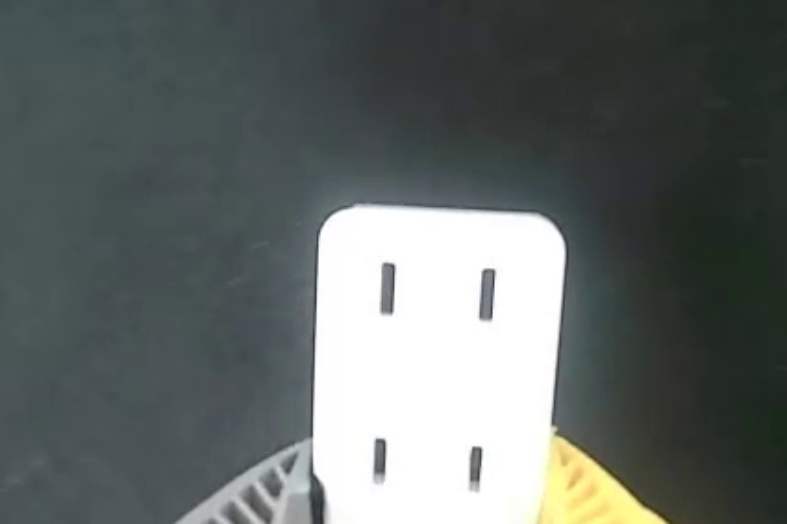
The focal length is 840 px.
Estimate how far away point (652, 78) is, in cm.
15.9
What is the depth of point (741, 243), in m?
0.17
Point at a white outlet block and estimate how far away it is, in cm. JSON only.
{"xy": [439, 404], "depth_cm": 11.9}
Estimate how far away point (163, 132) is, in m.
0.16
